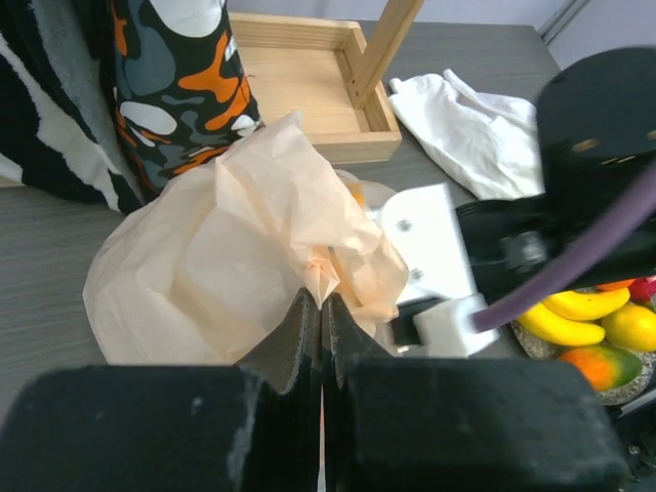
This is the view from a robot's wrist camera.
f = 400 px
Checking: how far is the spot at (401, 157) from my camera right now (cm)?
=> 62.6 centimeters
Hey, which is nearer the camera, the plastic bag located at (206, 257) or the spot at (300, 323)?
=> the spot at (300, 323)
